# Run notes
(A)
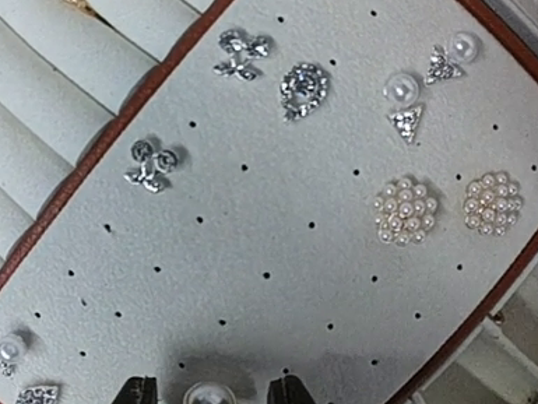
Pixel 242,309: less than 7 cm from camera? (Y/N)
N

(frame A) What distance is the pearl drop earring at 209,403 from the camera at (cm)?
10.4 cm

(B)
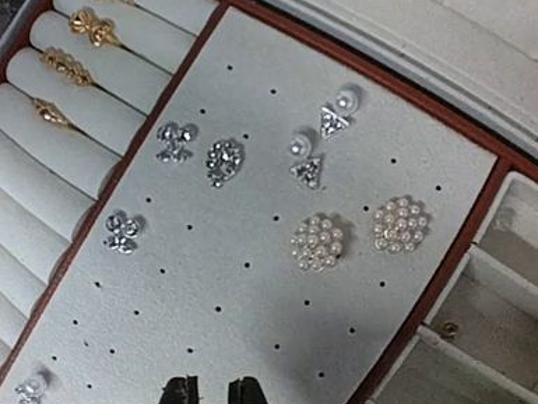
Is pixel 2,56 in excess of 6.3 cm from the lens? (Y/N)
Y

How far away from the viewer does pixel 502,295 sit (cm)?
13.3 cm

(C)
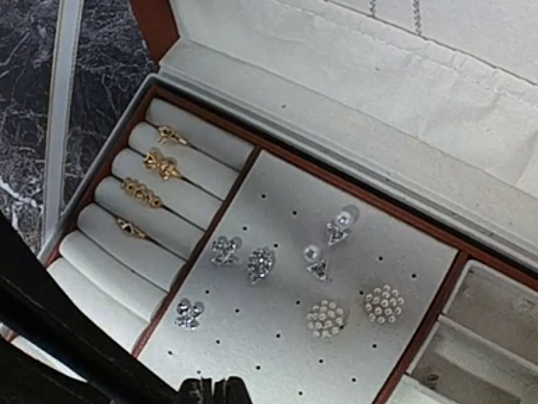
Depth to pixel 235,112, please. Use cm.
19.8 cm

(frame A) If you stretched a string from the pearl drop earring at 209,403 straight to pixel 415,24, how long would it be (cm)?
9.6 cm

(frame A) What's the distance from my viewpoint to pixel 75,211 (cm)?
9.9 cm

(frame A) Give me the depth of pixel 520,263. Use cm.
10.4 cm

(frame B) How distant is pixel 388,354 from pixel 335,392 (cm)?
1.7 cm

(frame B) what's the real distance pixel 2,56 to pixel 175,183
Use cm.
8.0 cm

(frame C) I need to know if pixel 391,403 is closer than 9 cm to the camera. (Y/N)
N

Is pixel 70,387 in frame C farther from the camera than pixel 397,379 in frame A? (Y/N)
N

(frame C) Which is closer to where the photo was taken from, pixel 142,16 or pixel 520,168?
pixel 520,168

